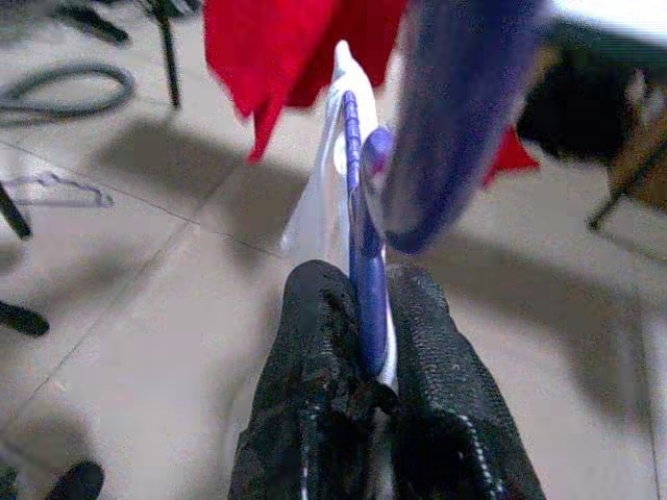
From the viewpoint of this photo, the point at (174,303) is 899mm away.
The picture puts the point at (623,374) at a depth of 944mm.
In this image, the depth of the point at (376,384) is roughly 63mm.
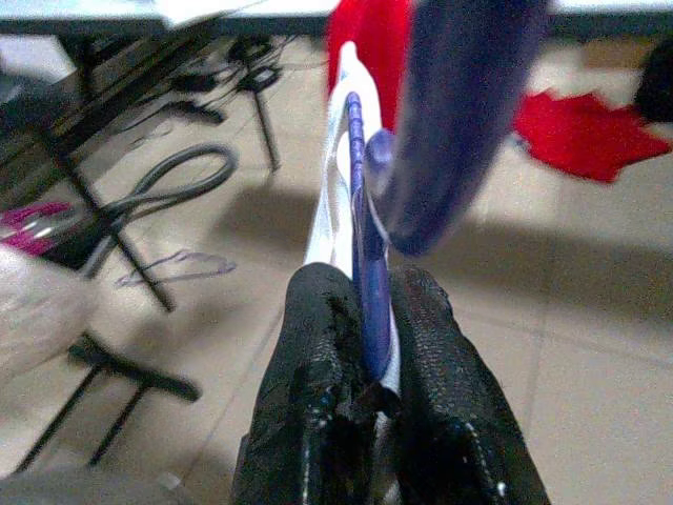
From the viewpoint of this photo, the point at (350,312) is 70mm away.
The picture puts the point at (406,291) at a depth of 74mm.
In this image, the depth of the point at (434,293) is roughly 75mm.
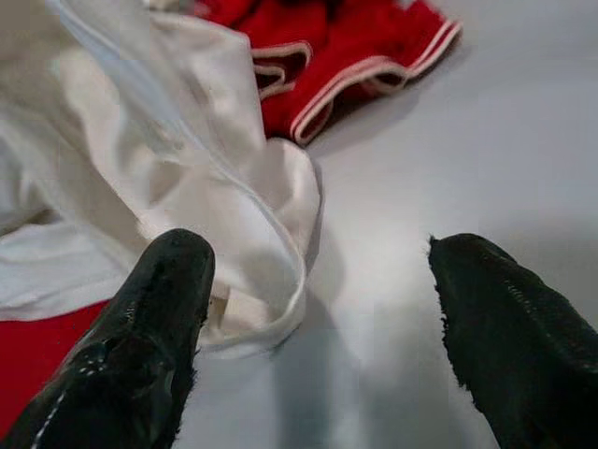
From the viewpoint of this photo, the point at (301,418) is 119mm away.
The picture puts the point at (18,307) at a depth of 165mm.
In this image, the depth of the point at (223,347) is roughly 141mm.
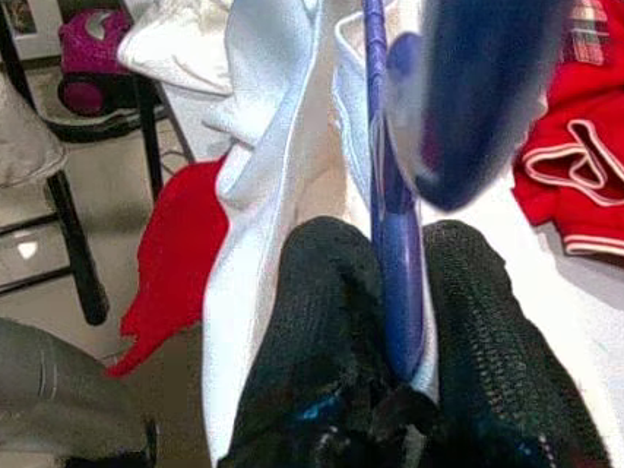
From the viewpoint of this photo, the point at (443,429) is 62mm away.
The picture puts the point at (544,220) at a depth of 365mm.
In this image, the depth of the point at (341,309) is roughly 68mm.
